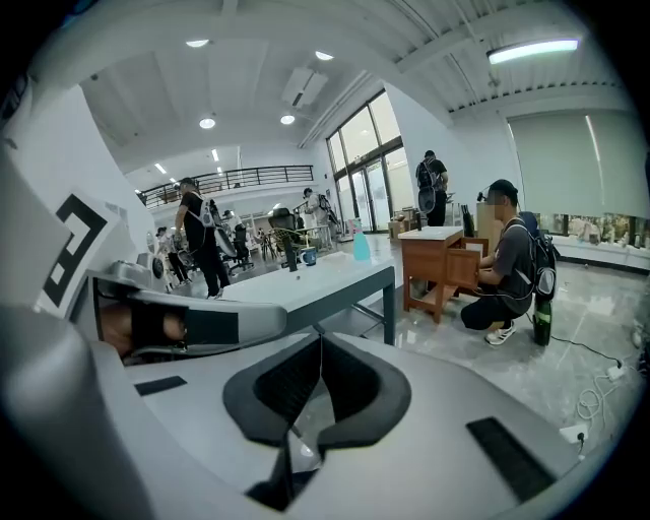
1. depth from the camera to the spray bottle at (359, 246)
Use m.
0.72
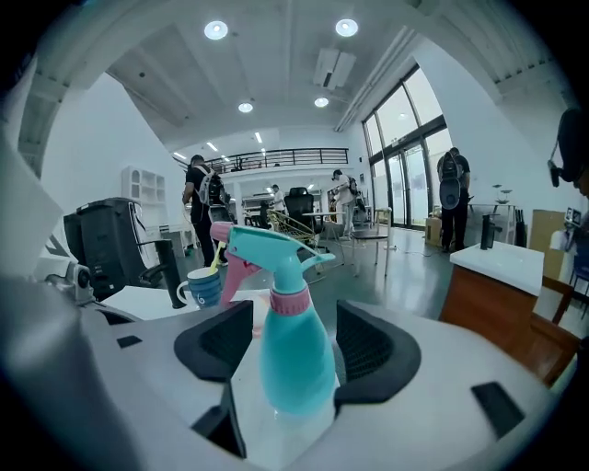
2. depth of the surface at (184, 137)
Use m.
4.04
